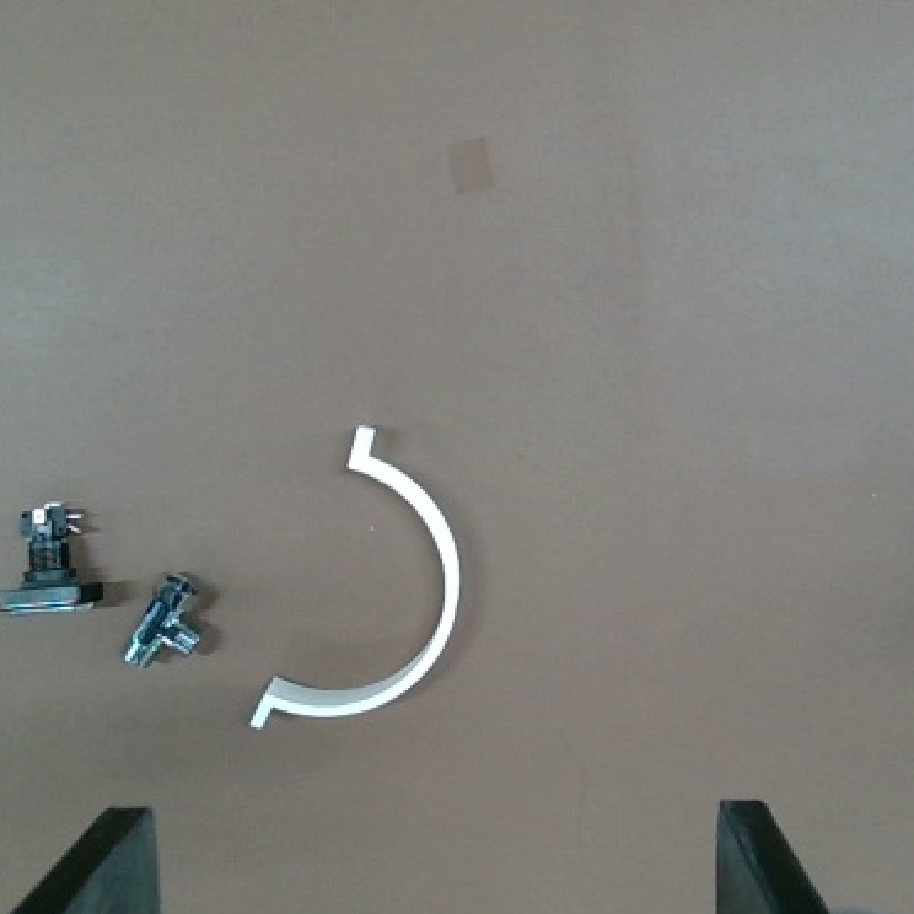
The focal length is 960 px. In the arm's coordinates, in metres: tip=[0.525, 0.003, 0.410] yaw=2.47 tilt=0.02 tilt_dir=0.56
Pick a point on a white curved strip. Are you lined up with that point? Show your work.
White curved strip: pixel (283, 699)
Spot straight below the gripper: (489, 495)
Gap right in the picture ≈ -0.128 m
Gap up in the picture ≈ -0.121 m
Picture right, in the arm's axes = (cos(yaw), sin(yaw)) = (cos(2.47), sin(2.47)) = (-0.783, 0.622)
Picture up, in the arm's axes = (-sin(yaw), cos(yaw)) = (-0.622, -0.783)
Move = gap right * picture right + gap up * picture up = -0.128 * (-0.783, 0.622) + (-0.121) * (-0.622, -0.783) = (0.175, 0.015) m
New position = tip + move = (0.525, 0.003) + (0.175, 0.015) = (0.700, 0.018) m
Distance to move = sqrt(0.175^2 + 0.015^2) = 0.176 m
Lined up (within 0.02 m)? 0.176 >= 0.02, so no
